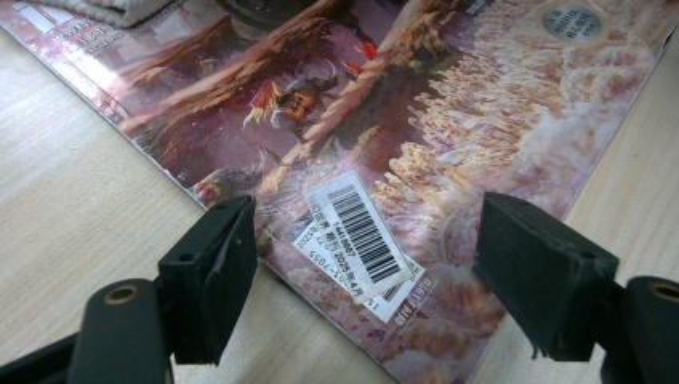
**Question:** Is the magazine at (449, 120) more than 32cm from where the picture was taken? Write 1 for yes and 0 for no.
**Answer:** 0

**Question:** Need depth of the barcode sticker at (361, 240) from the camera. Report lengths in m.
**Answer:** 0.108

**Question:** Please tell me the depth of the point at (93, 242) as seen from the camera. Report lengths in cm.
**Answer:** 11.4

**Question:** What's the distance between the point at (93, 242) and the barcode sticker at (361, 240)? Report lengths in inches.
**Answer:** 3.5

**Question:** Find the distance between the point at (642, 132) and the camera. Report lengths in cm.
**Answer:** 13.5

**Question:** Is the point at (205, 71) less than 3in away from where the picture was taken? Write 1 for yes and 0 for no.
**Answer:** 0

